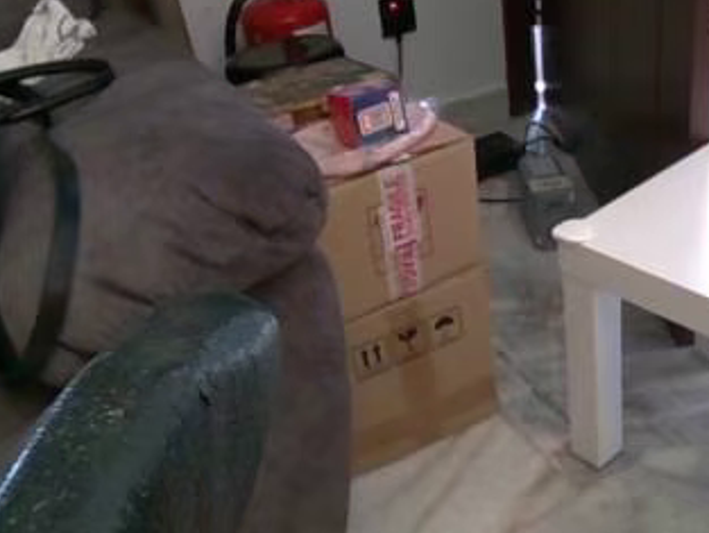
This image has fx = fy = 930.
I need to know which of point (x=118, y=178) and point (x=200, y=438) is farther from the camera. point (x=118, y=178)
point (x=123, y=366) or point (x=96, y=105) nearer to camera point (x=123, y=366)
how much further is point (x=408, y=386) than point (x=202, y=114) from the cam
Answer in inches. ~13.1 inches
Give the depth of point (x=696, y=400) relative to the camera. Answer in inches. ~48.2 inches
